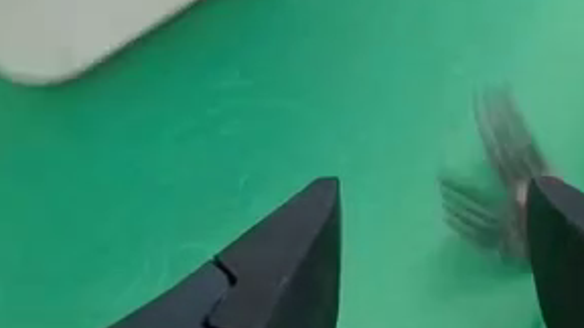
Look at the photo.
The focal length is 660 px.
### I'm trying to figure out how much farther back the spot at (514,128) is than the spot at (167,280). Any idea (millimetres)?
42

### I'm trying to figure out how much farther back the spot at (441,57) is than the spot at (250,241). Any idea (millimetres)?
239

